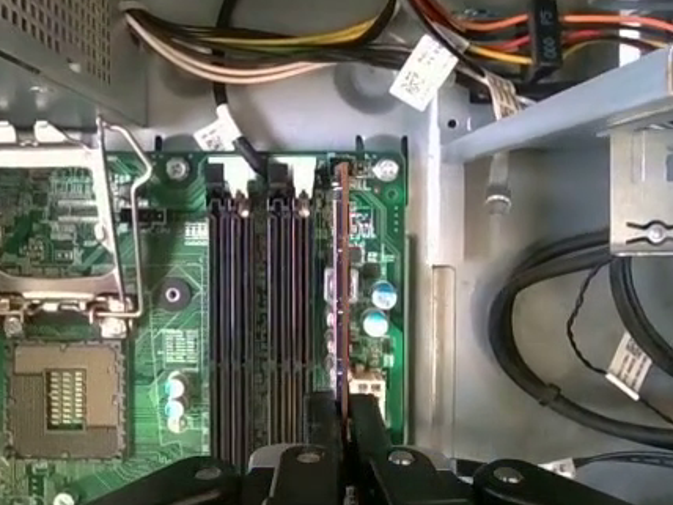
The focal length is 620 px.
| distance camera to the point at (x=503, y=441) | 23.9 centimeters. |
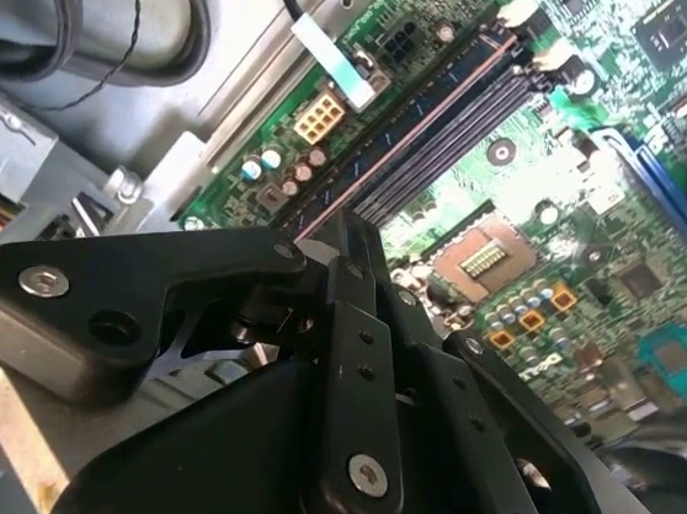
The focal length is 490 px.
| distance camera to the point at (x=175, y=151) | 20.7 centimeters. |
